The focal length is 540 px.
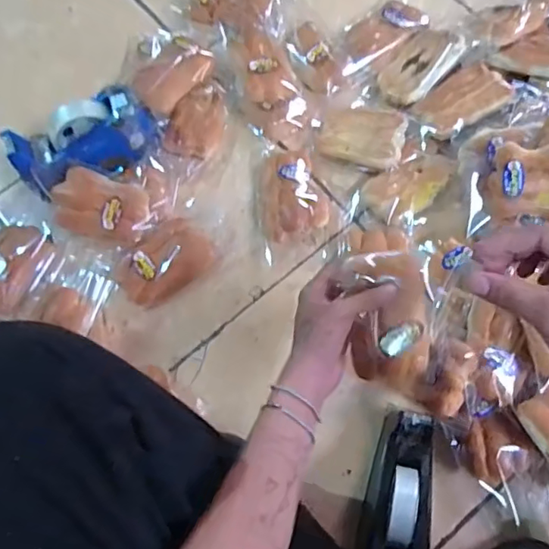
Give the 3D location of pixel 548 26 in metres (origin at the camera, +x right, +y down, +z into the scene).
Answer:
(0.435, -0.385, 0.839)

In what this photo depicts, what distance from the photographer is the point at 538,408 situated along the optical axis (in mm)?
593

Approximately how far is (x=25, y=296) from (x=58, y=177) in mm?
181

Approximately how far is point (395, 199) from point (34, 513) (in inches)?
22.99

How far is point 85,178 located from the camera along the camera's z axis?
2.666ft

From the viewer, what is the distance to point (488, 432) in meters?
0.631

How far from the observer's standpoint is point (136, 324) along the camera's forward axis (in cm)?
80.2

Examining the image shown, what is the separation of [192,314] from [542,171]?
505 mm

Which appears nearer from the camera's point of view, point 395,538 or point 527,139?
point 395,538

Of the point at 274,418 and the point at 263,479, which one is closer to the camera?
the point at 263,479

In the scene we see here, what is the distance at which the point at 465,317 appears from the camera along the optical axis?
0.691 m

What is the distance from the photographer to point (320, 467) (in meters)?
0.683

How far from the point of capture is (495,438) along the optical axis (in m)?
0.631

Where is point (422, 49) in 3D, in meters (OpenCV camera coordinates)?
(0.236, -0.344, 0.845)

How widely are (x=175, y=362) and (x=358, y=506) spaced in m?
0.312

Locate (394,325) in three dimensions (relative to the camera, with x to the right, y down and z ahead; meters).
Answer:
(0.123, 0.053, 0.533)

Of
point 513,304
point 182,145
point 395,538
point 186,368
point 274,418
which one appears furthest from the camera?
point 182,145

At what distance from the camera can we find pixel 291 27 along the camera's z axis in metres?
0.927

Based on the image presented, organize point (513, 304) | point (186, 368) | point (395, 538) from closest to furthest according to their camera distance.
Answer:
1. point (513, 304)
2. point (395, 538)
3. point (186, 368)

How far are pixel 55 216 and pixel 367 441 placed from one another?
0.544 metres

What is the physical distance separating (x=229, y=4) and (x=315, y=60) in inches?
7.25

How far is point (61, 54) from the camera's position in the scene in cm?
100.7

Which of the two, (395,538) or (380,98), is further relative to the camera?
(380,98)
